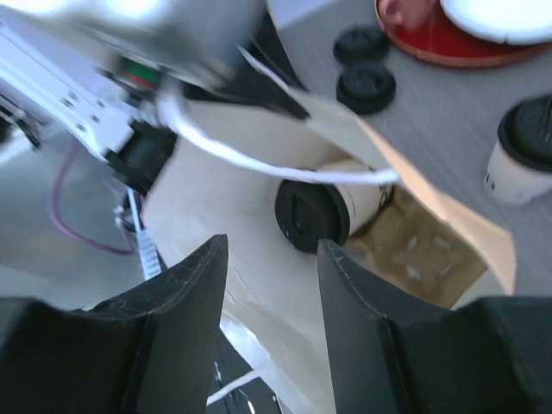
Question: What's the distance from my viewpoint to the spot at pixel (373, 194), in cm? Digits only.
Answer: 33.8

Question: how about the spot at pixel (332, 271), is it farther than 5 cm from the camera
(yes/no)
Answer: yes

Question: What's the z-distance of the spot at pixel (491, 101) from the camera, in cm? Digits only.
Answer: 47.0

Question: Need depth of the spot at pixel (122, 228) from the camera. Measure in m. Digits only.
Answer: 0.535

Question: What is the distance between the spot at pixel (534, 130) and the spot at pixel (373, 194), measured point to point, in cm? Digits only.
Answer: 16.0

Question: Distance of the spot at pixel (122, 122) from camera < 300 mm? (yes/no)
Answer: no

